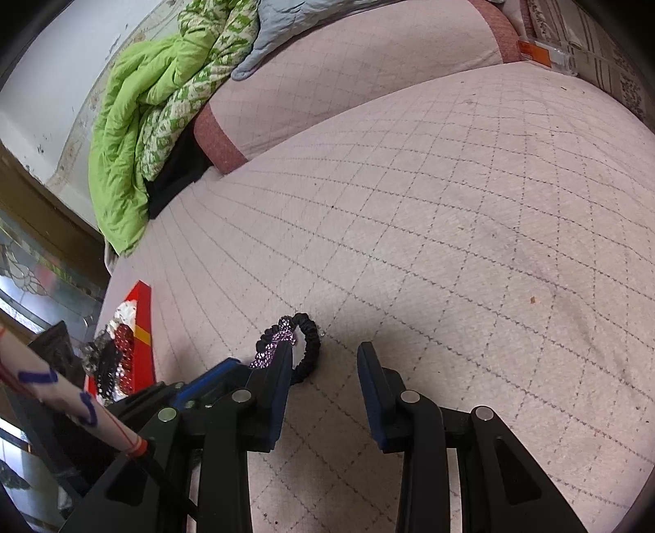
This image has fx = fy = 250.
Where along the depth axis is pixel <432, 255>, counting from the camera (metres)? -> 0.168 metres.
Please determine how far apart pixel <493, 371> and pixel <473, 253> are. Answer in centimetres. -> 8.1 centimetres.
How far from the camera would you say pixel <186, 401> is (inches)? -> 4.9 inches.
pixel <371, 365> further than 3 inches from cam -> Yes.
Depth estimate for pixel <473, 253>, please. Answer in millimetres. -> 151 millimetres.
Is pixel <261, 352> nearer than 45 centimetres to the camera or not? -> Yes.
